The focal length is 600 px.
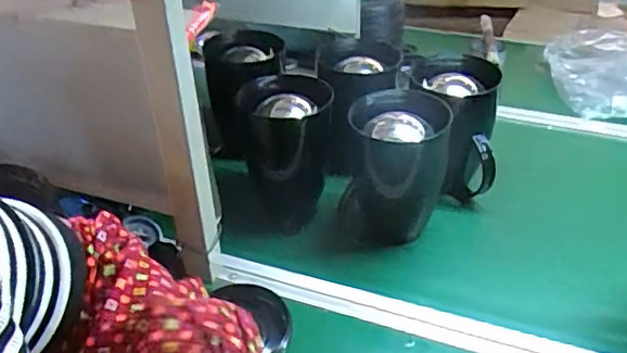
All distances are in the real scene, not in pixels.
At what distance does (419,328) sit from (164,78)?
408 mm

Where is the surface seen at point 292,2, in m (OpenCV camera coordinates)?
(-0.041, -0.335, 1.164)

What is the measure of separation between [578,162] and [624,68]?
0.955 feet

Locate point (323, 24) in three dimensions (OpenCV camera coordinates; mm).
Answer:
(20, -293, 1166)

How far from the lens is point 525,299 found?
2.467 ft

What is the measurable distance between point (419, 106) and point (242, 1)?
0.565 metres

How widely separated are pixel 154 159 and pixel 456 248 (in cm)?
42.3

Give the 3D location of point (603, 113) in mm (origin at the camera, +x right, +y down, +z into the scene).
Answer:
(526, -114, 1091)

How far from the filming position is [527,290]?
0.769 m

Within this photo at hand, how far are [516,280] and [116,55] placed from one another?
1.863ft

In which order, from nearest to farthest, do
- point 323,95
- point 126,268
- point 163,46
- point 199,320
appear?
1. point 199,320
2. point 126,268
3. point 163,46
4. point 323,95

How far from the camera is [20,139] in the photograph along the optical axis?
0.850m

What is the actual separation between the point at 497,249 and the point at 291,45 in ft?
2.022

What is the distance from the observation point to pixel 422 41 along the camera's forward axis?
4.593ft

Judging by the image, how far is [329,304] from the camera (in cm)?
75.3

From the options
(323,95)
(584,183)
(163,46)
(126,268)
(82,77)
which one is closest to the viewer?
(126,268)

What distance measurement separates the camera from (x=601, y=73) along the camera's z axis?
3.870 feet

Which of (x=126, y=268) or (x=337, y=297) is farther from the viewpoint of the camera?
(x=337, y=297)

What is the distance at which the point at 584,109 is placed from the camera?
1.095 metres

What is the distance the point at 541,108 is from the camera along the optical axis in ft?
3.640

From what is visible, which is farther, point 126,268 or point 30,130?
point 30,130

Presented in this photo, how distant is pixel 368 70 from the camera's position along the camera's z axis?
2.959ft

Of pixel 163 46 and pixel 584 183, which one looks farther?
pixel 584 183
